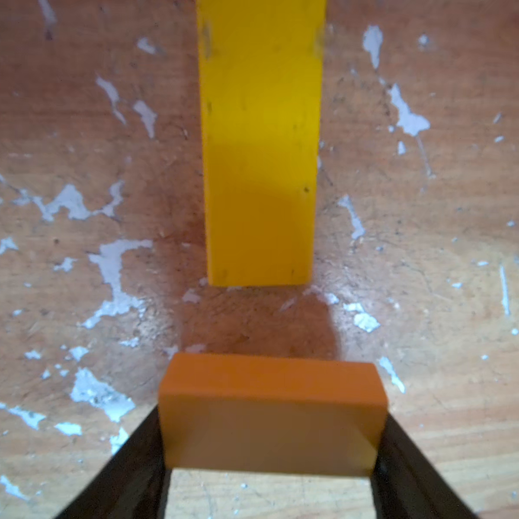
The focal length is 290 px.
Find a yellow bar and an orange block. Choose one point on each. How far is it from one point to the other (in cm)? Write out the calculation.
Yellow bar: pixel (259, 40), depth ≈ 6.8 cm
Orange block: pixel (251, 413), depth ≈ 7.6 cm
Offset in the image plane ≈ 8.6 cm
Depth offset = 7.6 − 6.8 = 0.8 cm
Total distance = √(offset in the image plane² + depth offset²) = √(8.6² + 0.8²) = 8.6 cm
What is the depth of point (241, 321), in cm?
10.0
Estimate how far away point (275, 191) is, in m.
0.078
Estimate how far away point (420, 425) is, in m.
0.122
